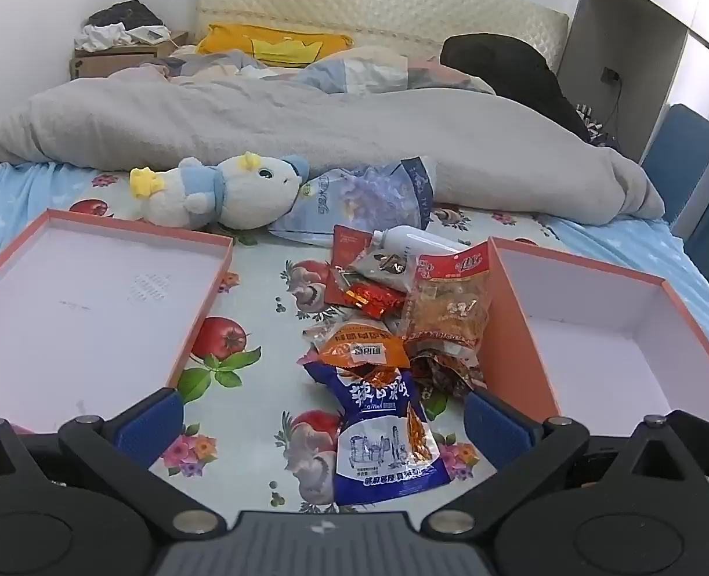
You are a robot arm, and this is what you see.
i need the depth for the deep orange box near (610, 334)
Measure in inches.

around 24.3 in

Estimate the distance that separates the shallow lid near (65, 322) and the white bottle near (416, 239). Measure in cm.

around 47.7 cm

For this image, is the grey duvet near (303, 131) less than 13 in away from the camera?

no

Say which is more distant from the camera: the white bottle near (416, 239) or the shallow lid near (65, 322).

the white bottle

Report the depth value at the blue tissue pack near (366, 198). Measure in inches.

around 25.8 in

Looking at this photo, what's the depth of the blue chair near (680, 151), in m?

around 1.518 m

